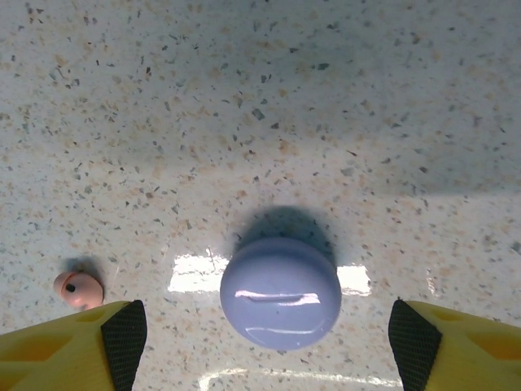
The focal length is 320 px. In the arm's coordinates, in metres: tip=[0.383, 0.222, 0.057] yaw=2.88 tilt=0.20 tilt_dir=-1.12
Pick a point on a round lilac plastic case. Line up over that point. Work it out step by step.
Round lilac plastic case: at (281, 293)
Going straight down, the gripper lands at: (275, 269)
Gap right in the picture ≈ 0.003 m
Gap up in the picture ≈ -0.010 m
Picture right, in the arm's axes = (cos(yaw), sin(yaw)) = (cos(2.88), sin(2.88)) = (-0.966, 0.259)
Picture up, in the arm's axes = (-sin(yaw), cos(yaw)) = (-0.259, -0.966)
Move = gap right · picture right + gap up · picture up = 0.003 · (-0.966, 0.259) + (-0.010) · (-0.259, -0.966) = (0.000, 0.010) m
New position = tip + move = (0.383, 0.222) + (0.000, 0.010) = (0.383, 0.232) m
Length of the move = √(0.000² + 0.010²) = 0.010 m
Lined up already (within 0.02 m)? 0.010 < 0.02, so yes
